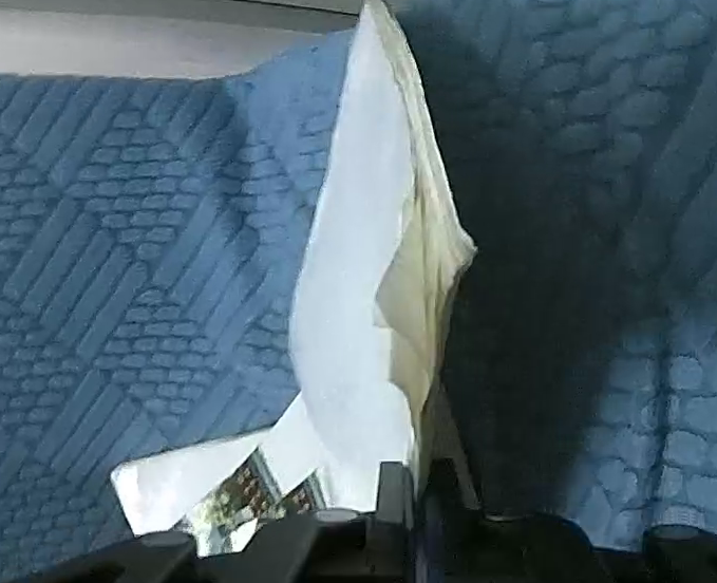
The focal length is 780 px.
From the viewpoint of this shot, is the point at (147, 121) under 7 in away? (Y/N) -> N
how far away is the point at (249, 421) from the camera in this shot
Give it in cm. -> 38.2 cm
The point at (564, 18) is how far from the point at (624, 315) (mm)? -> 83 mm
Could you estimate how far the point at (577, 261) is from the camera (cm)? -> 20.3 cm
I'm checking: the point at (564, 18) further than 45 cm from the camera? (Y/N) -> N
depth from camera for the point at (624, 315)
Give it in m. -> 0.189 m
